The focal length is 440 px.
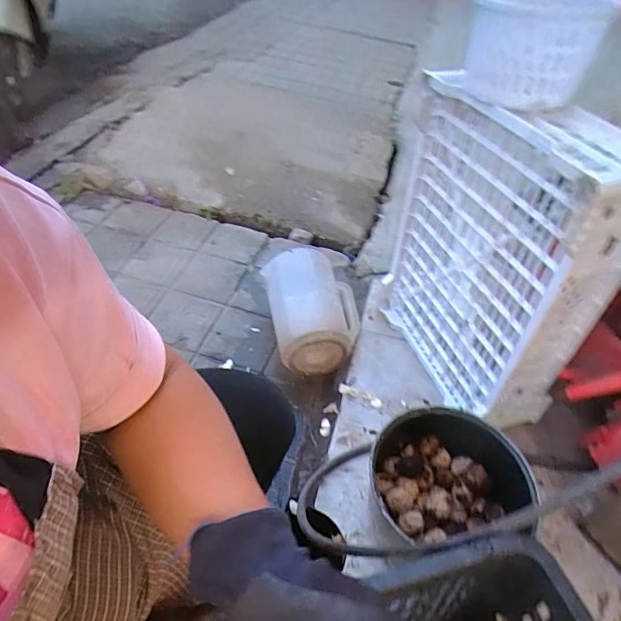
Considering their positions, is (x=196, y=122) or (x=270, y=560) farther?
(x=196, y=122)

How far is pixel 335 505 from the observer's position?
27.79 inches

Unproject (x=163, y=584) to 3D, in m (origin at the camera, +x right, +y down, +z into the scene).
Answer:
(-0.136, 0.253, 0.410)

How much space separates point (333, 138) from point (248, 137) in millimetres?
208

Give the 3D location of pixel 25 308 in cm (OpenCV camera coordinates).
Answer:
(-13.6, -0.1, 21.1)

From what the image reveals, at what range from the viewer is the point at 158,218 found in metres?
1.092

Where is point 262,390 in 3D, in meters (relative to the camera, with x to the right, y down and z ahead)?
(-0.049, 0.082, 0.453)

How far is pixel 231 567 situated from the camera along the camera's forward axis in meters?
0.279

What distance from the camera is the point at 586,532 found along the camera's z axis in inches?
26.00

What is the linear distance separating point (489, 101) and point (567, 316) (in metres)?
0.297

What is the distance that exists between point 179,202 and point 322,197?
35.8 cm

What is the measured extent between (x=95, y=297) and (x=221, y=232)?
85.3 centimetres

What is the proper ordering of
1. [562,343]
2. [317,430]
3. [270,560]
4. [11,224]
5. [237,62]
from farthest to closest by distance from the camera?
[237,62]
[317,430]
[562,343]
[270,560]
[11,224]

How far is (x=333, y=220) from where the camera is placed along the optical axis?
1.081 m

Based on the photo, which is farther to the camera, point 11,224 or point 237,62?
point 237,62

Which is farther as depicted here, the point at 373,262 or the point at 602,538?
the point at 373,262

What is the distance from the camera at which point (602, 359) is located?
65.1 centimetres

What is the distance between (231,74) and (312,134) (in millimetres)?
268

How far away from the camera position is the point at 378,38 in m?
0.833

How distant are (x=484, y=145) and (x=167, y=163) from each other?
824 millimetres

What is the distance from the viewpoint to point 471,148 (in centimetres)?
59.0

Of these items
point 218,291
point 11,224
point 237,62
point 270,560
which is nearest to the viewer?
point 11,224

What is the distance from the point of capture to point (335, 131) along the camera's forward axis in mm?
1088
